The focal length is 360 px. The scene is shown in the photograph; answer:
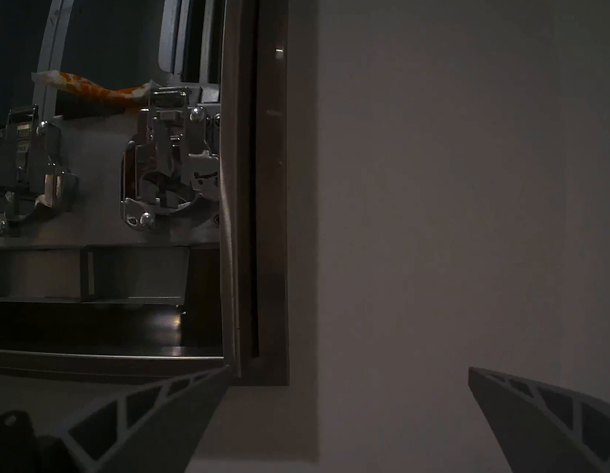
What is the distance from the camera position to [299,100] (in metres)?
0.305

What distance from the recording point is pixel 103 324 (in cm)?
25.7

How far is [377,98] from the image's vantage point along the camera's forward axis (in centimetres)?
30.2

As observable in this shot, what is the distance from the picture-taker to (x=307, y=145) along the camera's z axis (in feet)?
0.993

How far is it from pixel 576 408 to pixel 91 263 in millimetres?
300

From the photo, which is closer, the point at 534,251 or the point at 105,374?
the point at 105,374

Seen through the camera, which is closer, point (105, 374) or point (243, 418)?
point (105, 374)

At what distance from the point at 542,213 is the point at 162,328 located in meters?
0.324

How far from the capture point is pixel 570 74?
0.288 m

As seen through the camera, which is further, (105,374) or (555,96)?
(555,96)

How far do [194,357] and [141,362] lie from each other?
3.9cm

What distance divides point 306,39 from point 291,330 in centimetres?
24.6

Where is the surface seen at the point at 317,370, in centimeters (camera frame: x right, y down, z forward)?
(0.8, 11.2, 29.3)

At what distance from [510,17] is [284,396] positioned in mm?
399

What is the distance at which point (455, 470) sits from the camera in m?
0.281

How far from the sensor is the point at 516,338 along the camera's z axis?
0.284 m

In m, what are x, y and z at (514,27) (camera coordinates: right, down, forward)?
(0.187, -0.196, 0.298)

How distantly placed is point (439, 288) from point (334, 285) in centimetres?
9.0

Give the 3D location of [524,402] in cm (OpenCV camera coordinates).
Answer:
(5.2, 3.9, 7.3)

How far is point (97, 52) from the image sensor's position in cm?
29.9

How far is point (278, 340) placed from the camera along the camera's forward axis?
11.24 inches
